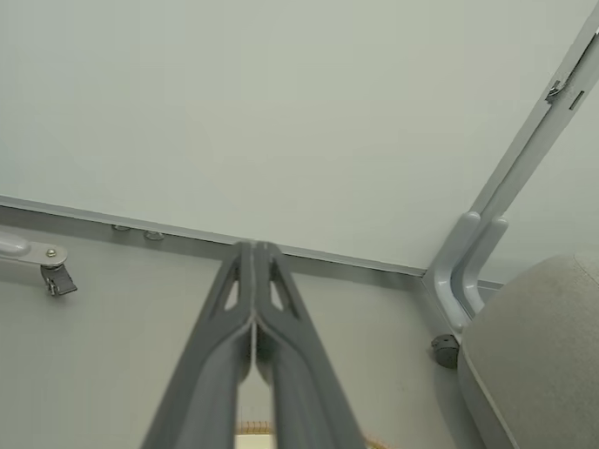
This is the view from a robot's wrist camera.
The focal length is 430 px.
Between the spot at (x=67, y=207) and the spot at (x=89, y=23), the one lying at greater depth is the spot at (x=67, y=207).
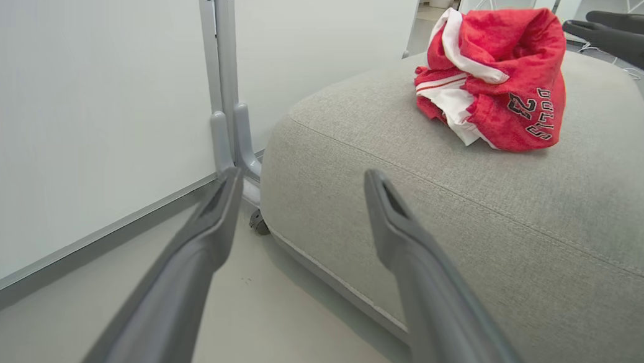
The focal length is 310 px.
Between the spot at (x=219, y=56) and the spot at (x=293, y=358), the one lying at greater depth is the spot at (x=219, y=56).
